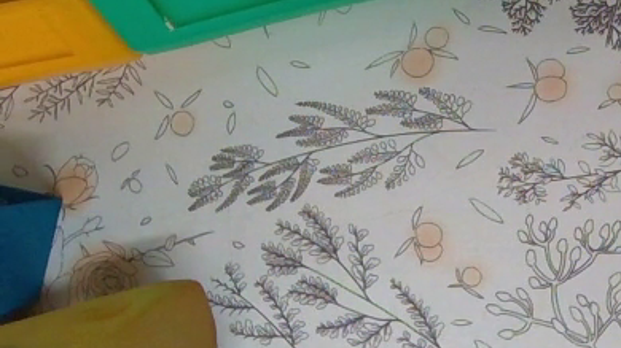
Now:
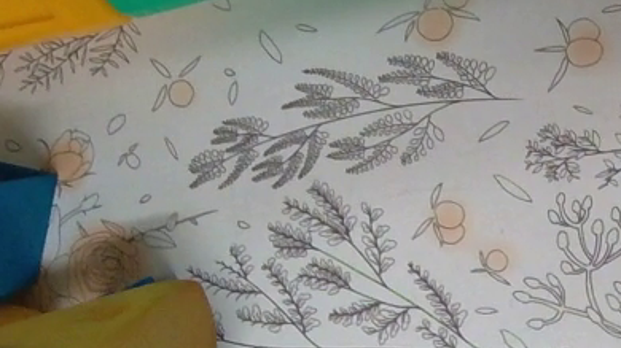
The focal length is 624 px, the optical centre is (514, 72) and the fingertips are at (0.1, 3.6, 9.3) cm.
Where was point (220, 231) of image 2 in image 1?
[216, 250]
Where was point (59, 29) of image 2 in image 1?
[76, 65]
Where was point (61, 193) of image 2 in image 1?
[65, 216]
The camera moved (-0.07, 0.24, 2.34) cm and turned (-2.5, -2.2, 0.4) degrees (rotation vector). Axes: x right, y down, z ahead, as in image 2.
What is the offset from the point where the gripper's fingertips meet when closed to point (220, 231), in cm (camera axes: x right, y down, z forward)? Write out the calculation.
In image 1: (216, 250)
Lens distortion: small
With the camera's turn undone = (216, 250) rotated by (2.5, 2.2, -0.4) degrees = (249, 220)
Disparity in x = 249 − 220 = 29 px
Pixels from centre = 249 − 514 = -265 px
Depth = (focal length × move right − pixels from centre × move ahead) ÷ disparity = (624 × (-0.07) − (-265) × 2.34) ÷ 29 = (-43.68 − (-620.1)) ÷ 29 = 576.42 ÷ 29 = 19.9 cm
Right of the camera = (x − centre x) × depth ÷ focal length = (220 − 514) × 19.9 ÷ 624 = -9.4 cm
Down from the camera = (y − centre y) × depth ÷ focal length = (231 − 72) × 19.9 ÷ 624 = 5.1 cm
From the fingertips = (right, down, depth) − fingertips = (-9.4, 5.1, 19.9) − (0.1, 3.6, 9.3) = (-9.5, 1.5, 10.6) cm
Would the fingertips close on that exact spot? no
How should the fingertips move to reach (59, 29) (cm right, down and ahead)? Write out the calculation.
In image 1: (76, 65)
Lens distortion: small
With the camera's turn undone = (76, 65) rotated by (2.5, 2.2, -0.4) degrees = (110, 41)
Disparity in x = 110 − 59 = 51 px
Pixels from centre = 110 − 514 = -404 px
Depth = (focal length × move right − pixels from centre × move ahead) ÷ disparity = (624 × (-0.07) − (-404) × 2.34) ÷ 51 = (-43.68 − (-945.36)) ÷ 51 = 901.68 ÷ 51 = 17.7 cm
Right of the camera ≈ -13.1 cm
Down from the camera ≈ -1.2 cm
From the fingertips = (right, down, depth) − fingertips = (-13.1, -1.2, 17.7) − (0.1, 3.6, 9.3) = (-13.2, -4.8, 8.4) cm
Would the fingertips close on that exact spot? no
